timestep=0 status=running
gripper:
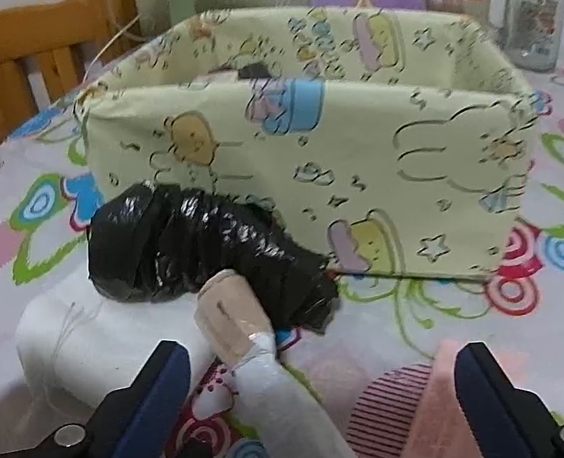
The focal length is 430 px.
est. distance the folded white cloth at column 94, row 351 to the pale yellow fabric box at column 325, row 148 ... 12.1 centimetres.
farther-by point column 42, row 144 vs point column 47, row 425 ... 22.2 centimetres.
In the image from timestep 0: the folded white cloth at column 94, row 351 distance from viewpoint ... 15.6 centimetres.
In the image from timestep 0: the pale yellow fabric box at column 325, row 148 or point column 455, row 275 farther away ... Point column 455, row 275.
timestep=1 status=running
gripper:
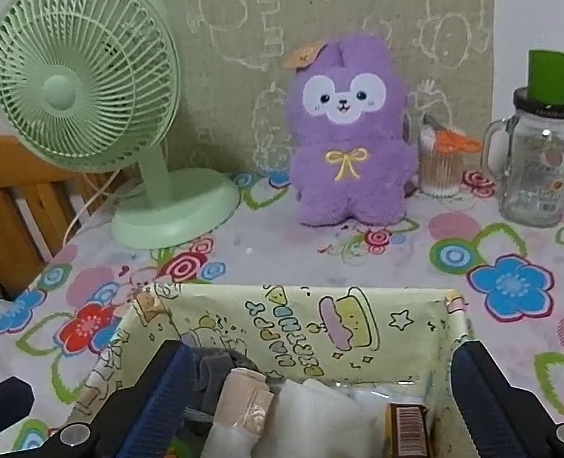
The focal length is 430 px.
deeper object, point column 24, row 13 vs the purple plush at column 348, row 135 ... The purple plush at column 348, row 135.
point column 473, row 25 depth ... 44.2 centimetres.
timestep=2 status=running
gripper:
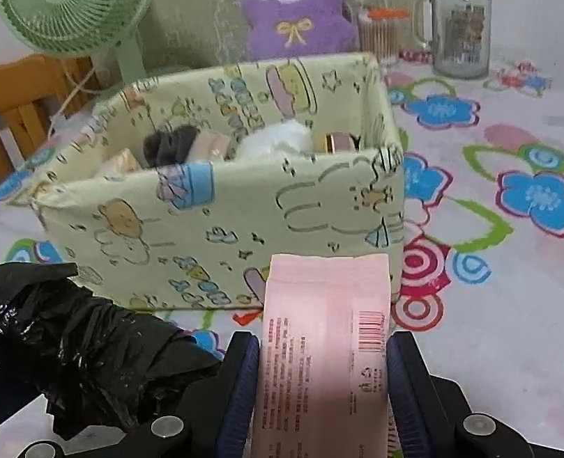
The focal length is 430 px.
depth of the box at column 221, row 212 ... 19.9 centimetres.
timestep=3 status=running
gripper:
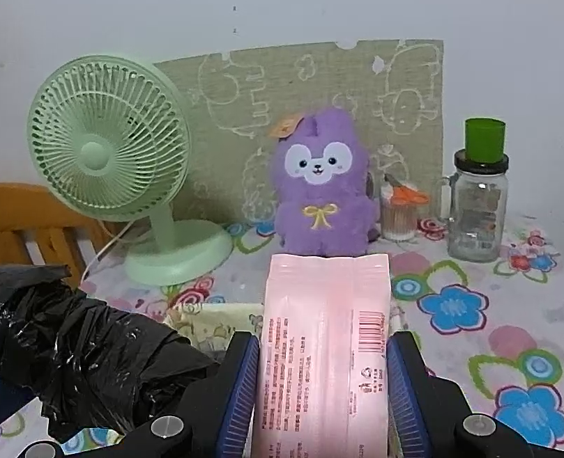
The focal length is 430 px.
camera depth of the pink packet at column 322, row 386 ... 11.4 centimetres.
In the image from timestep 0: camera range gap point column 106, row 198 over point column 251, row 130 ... 4.0 centimetres.
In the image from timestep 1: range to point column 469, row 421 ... 9.5 centimetres.
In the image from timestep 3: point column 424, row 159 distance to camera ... 63.4 centimetres.
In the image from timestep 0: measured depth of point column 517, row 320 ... 17.6 centimetres.
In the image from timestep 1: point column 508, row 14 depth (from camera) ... 42.0 centimetres.
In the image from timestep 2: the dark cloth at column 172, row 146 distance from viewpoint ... 30.8 centimetres.
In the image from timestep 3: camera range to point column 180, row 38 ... 61.0 centimetres.
